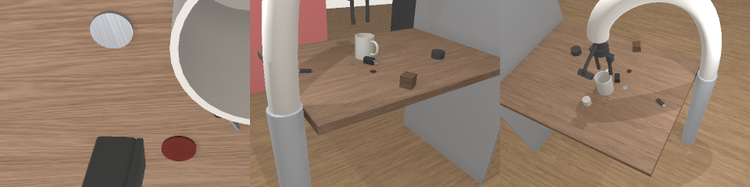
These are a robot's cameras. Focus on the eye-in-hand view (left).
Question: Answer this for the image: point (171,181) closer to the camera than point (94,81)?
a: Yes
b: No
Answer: b

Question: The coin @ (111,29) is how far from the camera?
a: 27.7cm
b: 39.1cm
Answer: a

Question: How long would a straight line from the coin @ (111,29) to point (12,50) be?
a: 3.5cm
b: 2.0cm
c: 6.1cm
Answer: c

